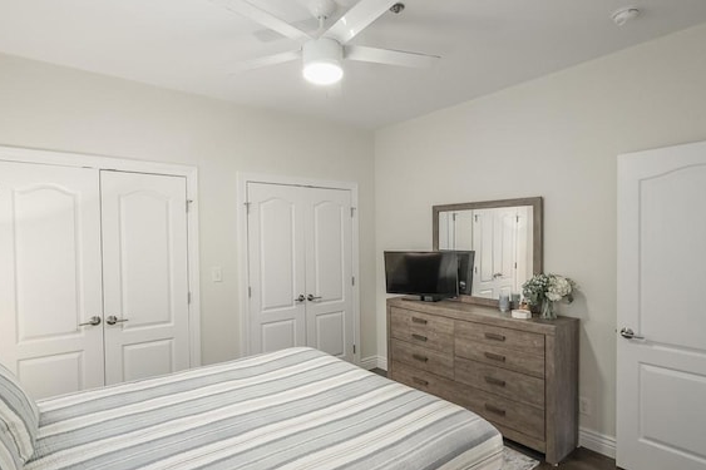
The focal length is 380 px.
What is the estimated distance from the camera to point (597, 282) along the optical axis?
2.62 meters

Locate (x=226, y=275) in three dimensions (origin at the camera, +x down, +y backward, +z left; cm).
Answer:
(36, -328, 112)

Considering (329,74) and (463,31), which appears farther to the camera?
(463,31)

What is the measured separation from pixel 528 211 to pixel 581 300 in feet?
2.49

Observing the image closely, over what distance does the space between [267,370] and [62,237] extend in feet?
5.69

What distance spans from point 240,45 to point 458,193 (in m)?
2.19

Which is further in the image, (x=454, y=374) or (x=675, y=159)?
(x=454, y=374)

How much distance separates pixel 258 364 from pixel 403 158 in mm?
2623

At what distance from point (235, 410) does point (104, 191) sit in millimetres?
1992

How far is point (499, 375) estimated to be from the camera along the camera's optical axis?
106 inches

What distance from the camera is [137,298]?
283cm

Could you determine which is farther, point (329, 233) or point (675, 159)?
point (329, 233)

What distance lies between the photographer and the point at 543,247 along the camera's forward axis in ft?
9.59

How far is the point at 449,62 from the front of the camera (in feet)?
8.62

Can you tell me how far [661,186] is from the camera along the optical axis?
90.3 inches

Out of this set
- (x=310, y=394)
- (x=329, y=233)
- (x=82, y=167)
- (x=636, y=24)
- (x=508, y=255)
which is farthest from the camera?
(x=329, y=233)

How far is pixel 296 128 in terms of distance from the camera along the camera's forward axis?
373 cm

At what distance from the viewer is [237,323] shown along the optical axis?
332cm

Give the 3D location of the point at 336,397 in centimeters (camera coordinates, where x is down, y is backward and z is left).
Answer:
(80, -181, 8)

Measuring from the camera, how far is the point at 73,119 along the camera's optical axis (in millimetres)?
2625

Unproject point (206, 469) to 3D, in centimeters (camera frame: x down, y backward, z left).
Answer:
(79, -123, 49)

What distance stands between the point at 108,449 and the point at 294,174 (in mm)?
2745

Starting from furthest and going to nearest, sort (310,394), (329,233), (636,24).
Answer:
1. (329,233)
2. (636,24)
3. (310,394)
